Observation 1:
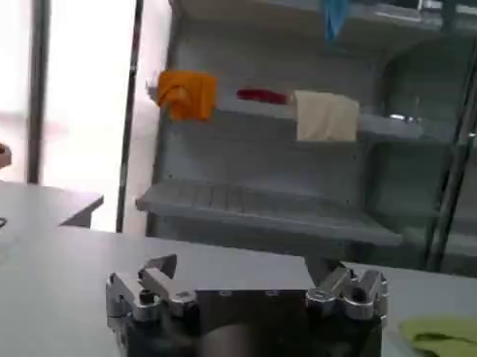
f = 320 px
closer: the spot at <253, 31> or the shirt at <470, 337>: the shirt at <470, 337>
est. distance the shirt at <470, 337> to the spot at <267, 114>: 0.761 m
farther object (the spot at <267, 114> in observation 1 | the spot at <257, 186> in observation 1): the spot at <257, 186> in observation 1
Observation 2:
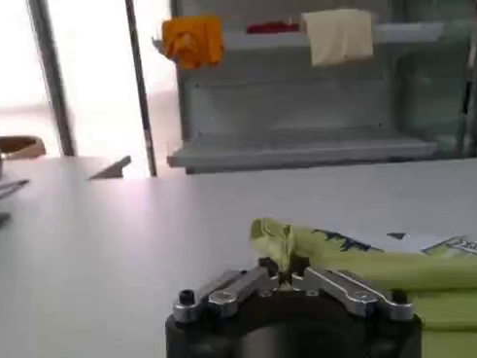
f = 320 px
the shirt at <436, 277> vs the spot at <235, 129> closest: the shirt at <436, 277>
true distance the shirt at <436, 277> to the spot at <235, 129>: 1.226 m
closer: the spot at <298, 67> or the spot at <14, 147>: the spot at <298, 67>
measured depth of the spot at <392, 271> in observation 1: 0.602 m
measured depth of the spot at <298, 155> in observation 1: 1.416 m
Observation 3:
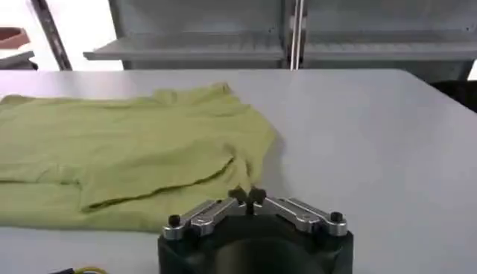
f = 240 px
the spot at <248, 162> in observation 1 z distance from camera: 1.406 m
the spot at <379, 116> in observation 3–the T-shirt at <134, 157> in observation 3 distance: 0.379 m
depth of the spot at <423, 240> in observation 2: 0.313 m
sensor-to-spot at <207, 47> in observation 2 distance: 0.962 m
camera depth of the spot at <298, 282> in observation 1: 0.493 m
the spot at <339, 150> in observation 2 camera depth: 1.051 m
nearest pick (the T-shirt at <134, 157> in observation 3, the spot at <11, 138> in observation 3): the T-shirt at <134, 157> in observation 3
